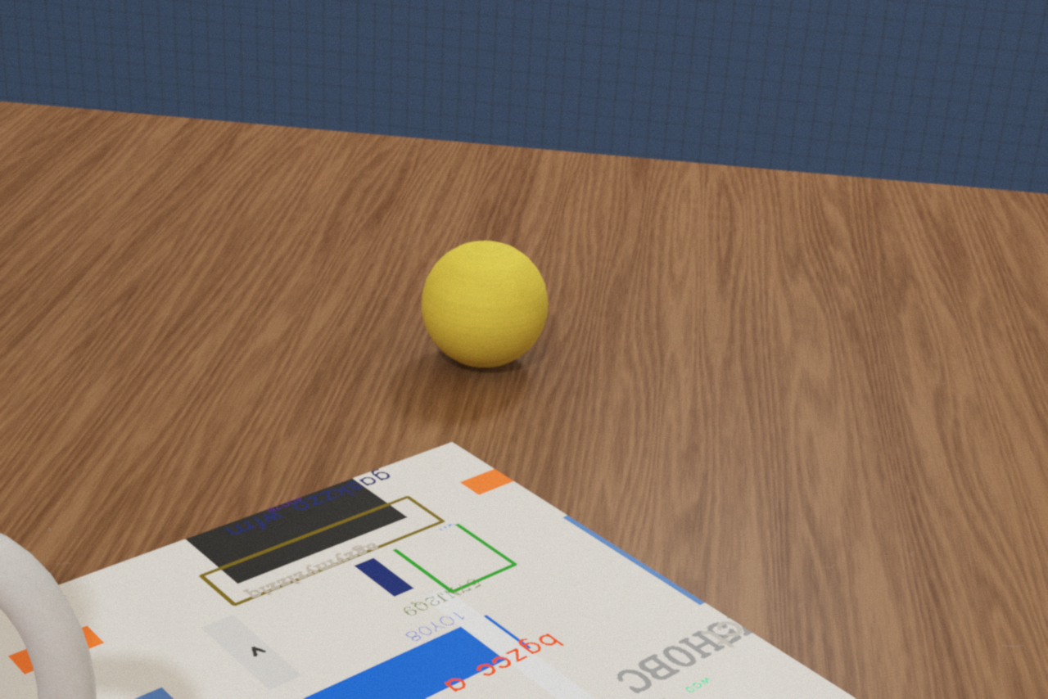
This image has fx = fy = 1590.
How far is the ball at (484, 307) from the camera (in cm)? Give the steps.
Actual size: about 4.2 cm
Endpoints: (484, 241), (484, 367)
Apparent size = 367 - 241 = 126 px
Depth = focal length * actual size / apparent size = 1590 * 4.2 / 126 = 53.0 cm
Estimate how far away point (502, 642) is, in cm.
37.2
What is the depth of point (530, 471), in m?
0.480
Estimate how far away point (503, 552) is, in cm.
40.6
